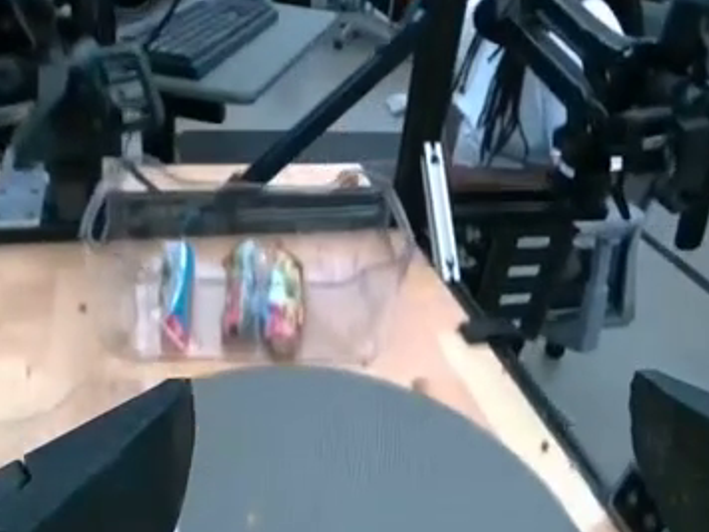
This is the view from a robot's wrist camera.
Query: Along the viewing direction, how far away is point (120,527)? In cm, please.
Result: 7.9 centimeters
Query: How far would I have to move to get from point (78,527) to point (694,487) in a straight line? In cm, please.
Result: 8.0 centimeters
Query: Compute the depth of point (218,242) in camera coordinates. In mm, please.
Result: 692 millimeters
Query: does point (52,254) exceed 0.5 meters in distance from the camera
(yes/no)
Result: Yes
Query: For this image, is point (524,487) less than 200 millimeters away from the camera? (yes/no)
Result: No
